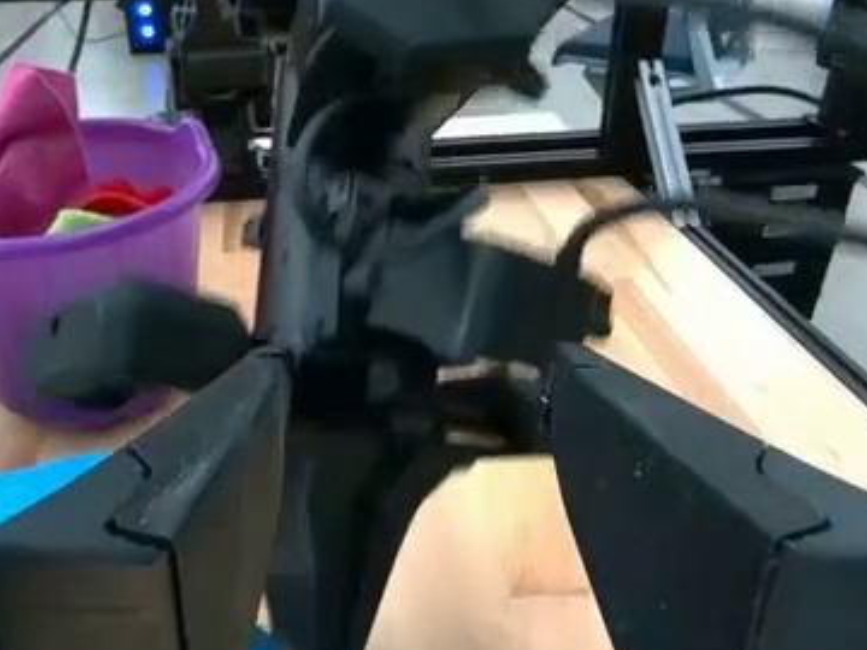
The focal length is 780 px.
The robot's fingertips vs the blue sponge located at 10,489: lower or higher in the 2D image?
higher
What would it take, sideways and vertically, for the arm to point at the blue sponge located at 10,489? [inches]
left 6.7 inches / down 7.0 inches
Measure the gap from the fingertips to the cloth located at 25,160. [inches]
about 13.3 inches
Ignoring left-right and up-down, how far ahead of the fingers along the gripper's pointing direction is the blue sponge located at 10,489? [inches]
about 8.0 inches
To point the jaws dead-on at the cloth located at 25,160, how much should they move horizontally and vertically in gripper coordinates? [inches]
left 6.9 inches / down 1.6 inches
